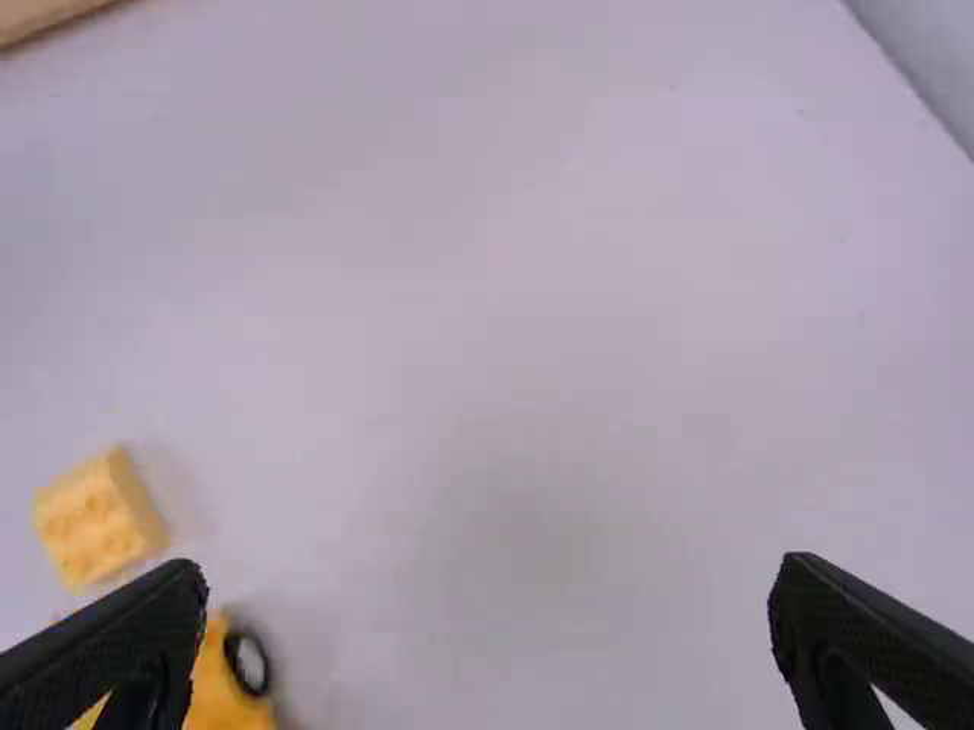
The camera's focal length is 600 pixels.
[request] Which way would a fan aimed from the dark wheel at the studded yellow block seen at (96, 520) push the air, right or left as seen by the camera?
[reply] Left
[request] If you stood in front of the camera facing into its lens, which hand would be on the side of the studded yellow block seen at (96, 520): right or left?
[reply] Right
